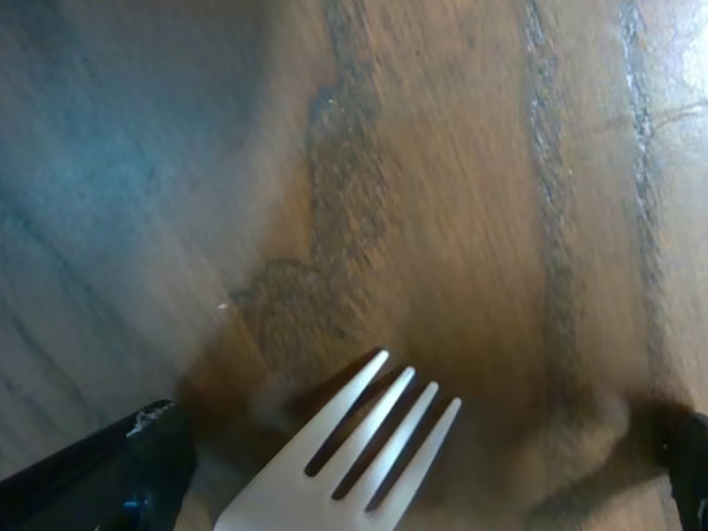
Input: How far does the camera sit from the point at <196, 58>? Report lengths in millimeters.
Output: 77 millimeters
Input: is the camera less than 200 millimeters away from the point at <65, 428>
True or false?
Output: True
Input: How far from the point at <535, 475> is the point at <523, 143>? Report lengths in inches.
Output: 2.4 inches
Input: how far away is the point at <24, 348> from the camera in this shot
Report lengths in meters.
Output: 0.101 meters
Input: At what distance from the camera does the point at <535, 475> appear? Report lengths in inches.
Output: 3.8 inches
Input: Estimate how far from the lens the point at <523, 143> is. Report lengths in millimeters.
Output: 74 millimeters
